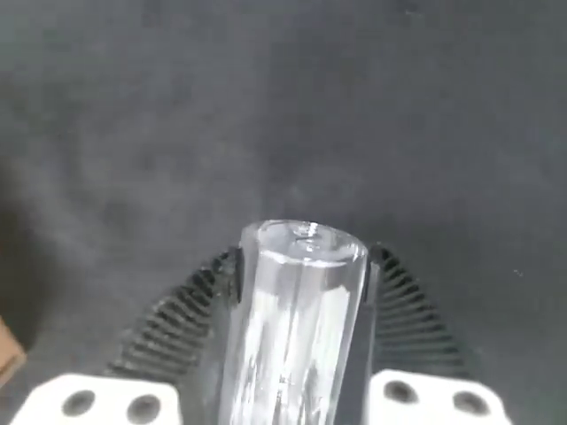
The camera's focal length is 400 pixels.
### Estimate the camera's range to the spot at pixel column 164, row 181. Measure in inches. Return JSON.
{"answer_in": 6.0}

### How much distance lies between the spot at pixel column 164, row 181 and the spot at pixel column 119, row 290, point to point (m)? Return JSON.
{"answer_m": 0.050}

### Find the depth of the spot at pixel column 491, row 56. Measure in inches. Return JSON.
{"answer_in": 5.7}

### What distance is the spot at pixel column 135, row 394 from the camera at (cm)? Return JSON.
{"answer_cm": 7.8}

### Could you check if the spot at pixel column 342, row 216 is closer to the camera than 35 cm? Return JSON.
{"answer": true}

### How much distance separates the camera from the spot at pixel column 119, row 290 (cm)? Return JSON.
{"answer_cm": 16.4}

